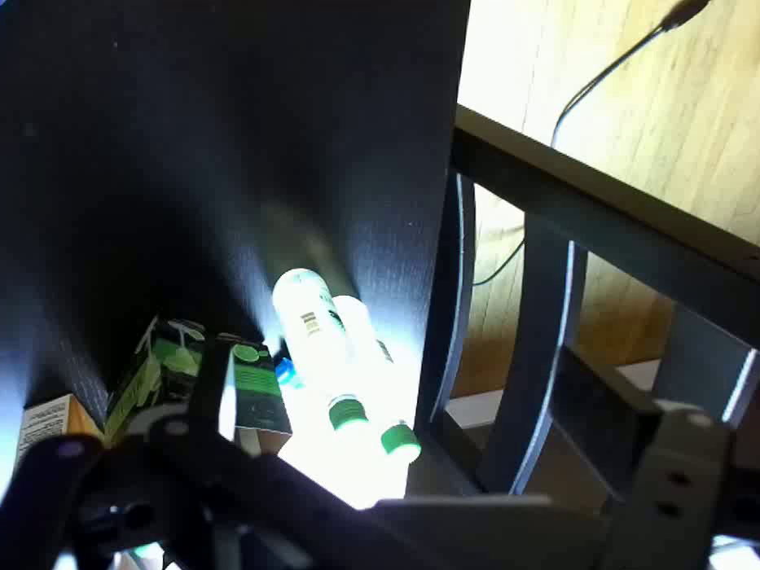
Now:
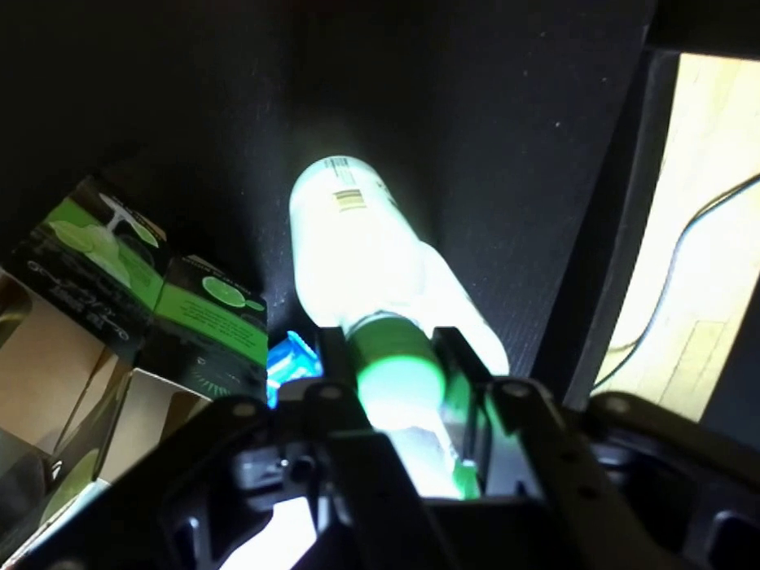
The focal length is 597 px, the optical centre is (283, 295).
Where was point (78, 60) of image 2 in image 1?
[139, 256]
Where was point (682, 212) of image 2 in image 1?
[555, 106]
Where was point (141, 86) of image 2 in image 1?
[177, 260]
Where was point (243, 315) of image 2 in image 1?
[260, 365]
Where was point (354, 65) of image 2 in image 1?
[293, 222]
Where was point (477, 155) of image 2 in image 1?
[370, 247]
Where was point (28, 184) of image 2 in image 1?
[121, 321]
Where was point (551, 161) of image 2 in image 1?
[411, 240]
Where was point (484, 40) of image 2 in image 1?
[361, 194]
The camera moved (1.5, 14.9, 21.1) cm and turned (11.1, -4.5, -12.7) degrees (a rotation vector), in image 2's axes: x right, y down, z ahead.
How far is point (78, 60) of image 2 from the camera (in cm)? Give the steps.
Match in image 1: (139, 256)
Lens distortion: small
Corrected for the turn = (139, 256) rotated by (-11.1, 4.5, 12.7) degrees = (187, 346)
Shift in y = 346 - 60 = 286 px
Pixels from centre = 346 - 295 = 51 px
Depth = (focal length * move down - pixels from centre * move ahead) / shift = (597 * 14.9 - 51 * 21.1) / 286 = (8895.3 - 1076.1) / 286 = 7819.2 / 286 = 27.3 cm
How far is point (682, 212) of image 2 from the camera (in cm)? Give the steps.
Match in image 1: (555, 106)
Lens distortion: small
Corrected for the turn = (555, 106) rotated by (-11.1, 4.5, 12.7) degrees = (627, 290)
Shift in y = 290 - 212 = 78 px
Pixels from centre = 290 - 295 = -5 px
Depth = (focal length * move down - pixels from centre * move ahead) / shift = (597 * 14.9 - (-5) * 21.1) / 78 = (8895.3 - (-105.5)) / 78 = 9000.8 / 78 = 115.4 cm
